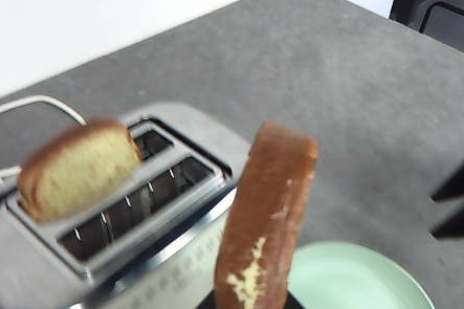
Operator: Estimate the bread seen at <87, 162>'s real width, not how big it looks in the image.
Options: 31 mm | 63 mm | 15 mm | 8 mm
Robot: 63 mm
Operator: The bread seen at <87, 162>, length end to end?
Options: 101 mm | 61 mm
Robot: 101 mm
